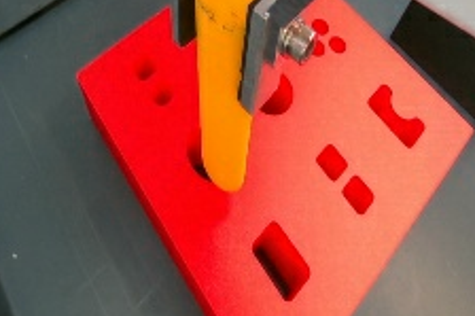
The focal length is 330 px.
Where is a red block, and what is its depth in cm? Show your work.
Location: (350, 149)
Edges: (164, 238), (428, 85)
Size in pixels = √((428 - 164)² + (238 - 85)²) = 305 px
True size ≈ 23.6 cm
Depth = focal length × true size / size in pixels = 330 × 23.6 / 305 = 25.5 cm
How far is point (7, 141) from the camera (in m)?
0.297
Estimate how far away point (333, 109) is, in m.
0.264
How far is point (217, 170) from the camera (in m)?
0.200
